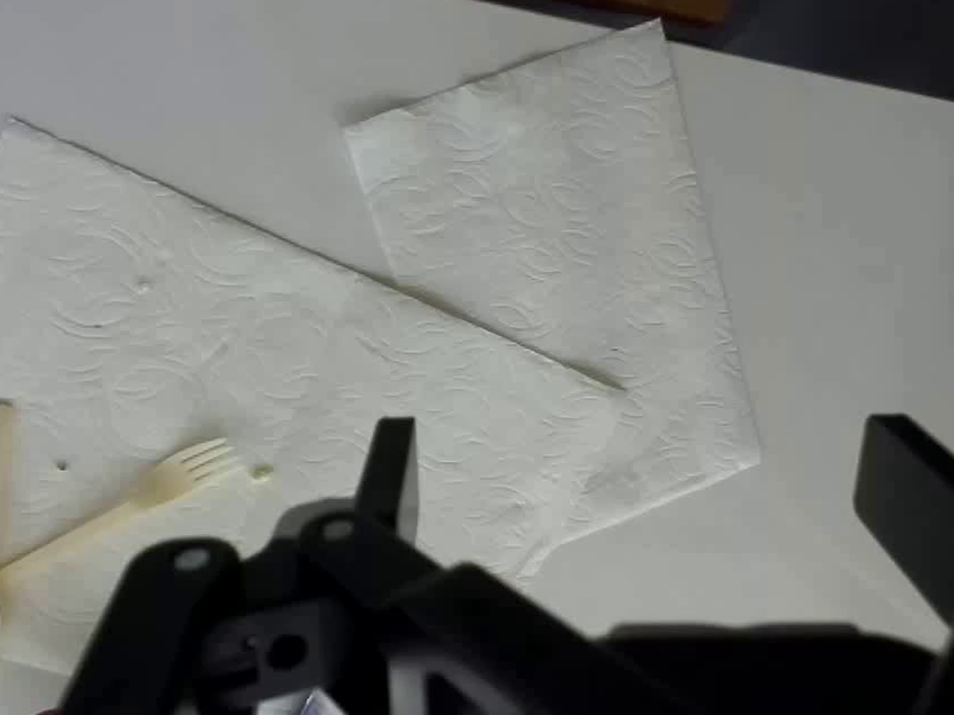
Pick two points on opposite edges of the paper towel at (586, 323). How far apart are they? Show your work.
True span ≈ 27.5 cm
Opposite edges: (500, 74), (650, 505)
Apparent span = sqrt((650 - 500)^2 + (505 - 74)^2) = 456 px
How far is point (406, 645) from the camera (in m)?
0.092
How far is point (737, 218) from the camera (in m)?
0.481
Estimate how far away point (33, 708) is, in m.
0.475
